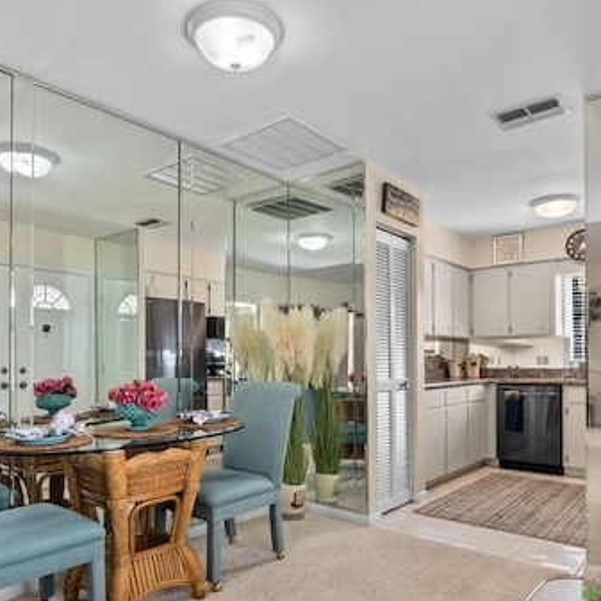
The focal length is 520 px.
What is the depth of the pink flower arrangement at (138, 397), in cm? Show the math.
Opposite edges: (109, 389), (167, 399)
True size ≈ 30.4 cm
Size in the image = sqrt((167 - 109)^2 + (399 - 389)^2) = 59 px
Depth = focal length * true size / size in the image = 520 * 30.4 / 59 = 267.9 cm
